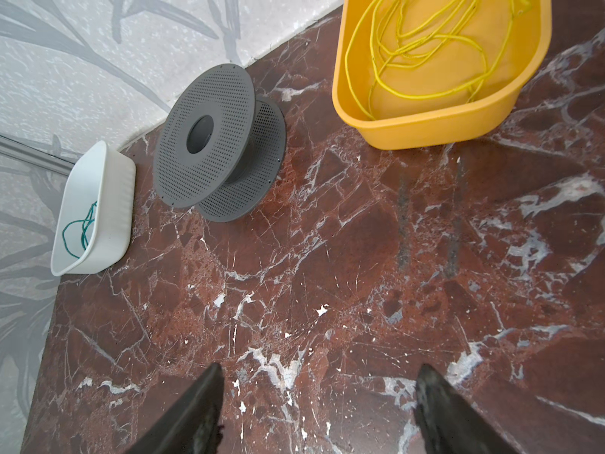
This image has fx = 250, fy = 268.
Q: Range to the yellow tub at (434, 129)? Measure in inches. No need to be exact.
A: 8 in
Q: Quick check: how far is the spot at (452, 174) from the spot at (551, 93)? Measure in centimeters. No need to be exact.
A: 10 cm
